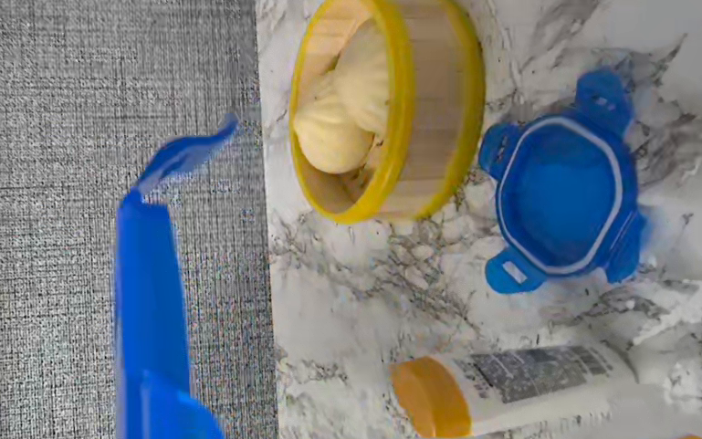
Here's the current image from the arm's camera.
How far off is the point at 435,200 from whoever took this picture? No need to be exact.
48 cm
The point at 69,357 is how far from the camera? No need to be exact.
72 cm
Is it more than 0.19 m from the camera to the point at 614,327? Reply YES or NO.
YES
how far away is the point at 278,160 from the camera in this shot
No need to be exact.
75 cm
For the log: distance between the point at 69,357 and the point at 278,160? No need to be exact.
36 cm
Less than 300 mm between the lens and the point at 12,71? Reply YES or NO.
NO
